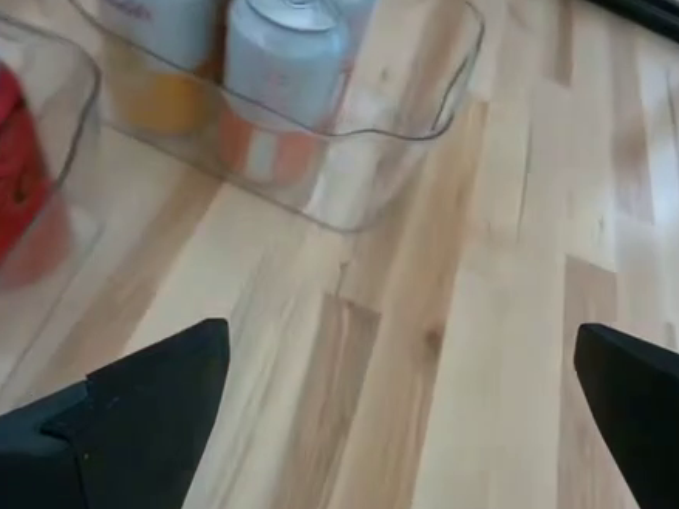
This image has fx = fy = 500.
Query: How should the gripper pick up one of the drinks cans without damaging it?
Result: Grip it gently around its sides and lift it straight up so the thin metal doesn't dent.
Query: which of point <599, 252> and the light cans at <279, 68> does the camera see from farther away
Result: Looks like point <599, 252>.
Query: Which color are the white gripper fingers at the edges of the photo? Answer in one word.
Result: Black
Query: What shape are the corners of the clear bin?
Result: The corners of the clear bin are rounded.
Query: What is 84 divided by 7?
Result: 84 divided by 7 is 12.
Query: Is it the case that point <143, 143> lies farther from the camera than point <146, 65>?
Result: yes
